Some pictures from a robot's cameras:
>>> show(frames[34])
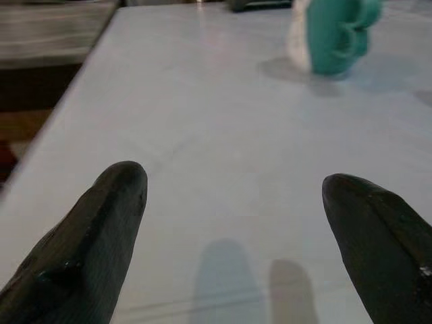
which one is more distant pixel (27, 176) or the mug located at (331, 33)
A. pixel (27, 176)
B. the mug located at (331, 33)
B
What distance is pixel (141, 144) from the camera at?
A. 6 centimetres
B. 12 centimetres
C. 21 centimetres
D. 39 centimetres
C
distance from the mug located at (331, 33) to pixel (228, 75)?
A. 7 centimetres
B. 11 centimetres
B
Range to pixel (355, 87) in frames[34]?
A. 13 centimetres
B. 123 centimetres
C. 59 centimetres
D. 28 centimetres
D
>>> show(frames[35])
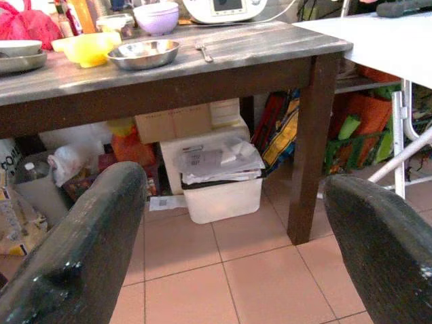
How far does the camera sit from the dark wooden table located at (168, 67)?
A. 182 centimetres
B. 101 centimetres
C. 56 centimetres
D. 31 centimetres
C
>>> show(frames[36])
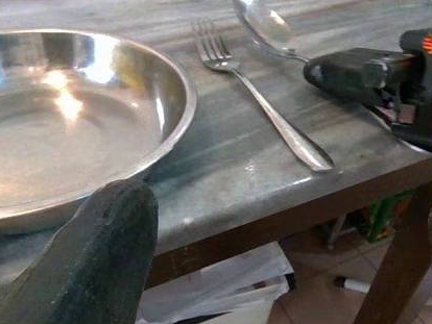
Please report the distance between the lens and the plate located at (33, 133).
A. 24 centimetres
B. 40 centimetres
A
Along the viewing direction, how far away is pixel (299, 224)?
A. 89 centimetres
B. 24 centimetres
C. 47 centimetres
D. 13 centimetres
B
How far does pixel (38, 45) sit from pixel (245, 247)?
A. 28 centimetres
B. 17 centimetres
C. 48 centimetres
B
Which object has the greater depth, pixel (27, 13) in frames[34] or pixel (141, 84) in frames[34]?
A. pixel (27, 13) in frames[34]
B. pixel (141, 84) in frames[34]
A
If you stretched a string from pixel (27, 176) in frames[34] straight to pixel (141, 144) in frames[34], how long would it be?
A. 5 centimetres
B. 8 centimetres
B
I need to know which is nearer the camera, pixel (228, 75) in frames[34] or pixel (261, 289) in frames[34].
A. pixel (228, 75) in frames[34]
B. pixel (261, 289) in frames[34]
B
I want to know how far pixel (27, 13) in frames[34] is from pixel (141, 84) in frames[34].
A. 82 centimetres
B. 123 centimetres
A
